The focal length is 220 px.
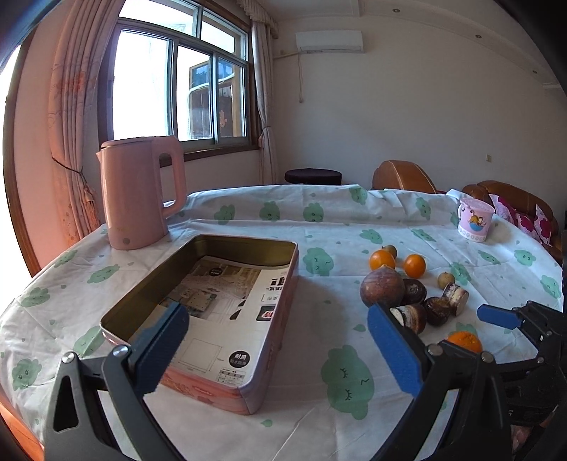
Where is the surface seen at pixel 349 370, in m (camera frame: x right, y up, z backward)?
(0.061, -0.107, -0.152)

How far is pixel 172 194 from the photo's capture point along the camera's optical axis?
128.3 centimetres

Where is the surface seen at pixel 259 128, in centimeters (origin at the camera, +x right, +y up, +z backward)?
(-19.5, 127.8, -218.6)

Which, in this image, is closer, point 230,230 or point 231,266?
point 231,266

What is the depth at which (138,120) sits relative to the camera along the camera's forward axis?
0.968m

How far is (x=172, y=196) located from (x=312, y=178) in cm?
129.9

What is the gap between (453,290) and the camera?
0.186 m

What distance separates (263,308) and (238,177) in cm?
196.4

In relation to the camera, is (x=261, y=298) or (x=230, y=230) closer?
(x=261, y=298)

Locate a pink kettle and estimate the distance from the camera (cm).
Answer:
[136, 191], 33.6 cm

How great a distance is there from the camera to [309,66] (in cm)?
193.6

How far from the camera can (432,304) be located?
0.608 ft

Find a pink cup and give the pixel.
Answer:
[474,219]

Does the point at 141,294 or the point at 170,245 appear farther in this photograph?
the point at 170,245

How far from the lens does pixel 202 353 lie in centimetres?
17.1

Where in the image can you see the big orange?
(464, 341)

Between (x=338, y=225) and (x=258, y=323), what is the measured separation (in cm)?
28.7

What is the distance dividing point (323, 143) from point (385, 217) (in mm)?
2207

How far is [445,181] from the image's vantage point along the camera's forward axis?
6.424ft

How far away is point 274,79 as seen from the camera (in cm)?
212.7

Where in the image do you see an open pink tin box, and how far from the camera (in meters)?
(220, 312), 0.221 meters
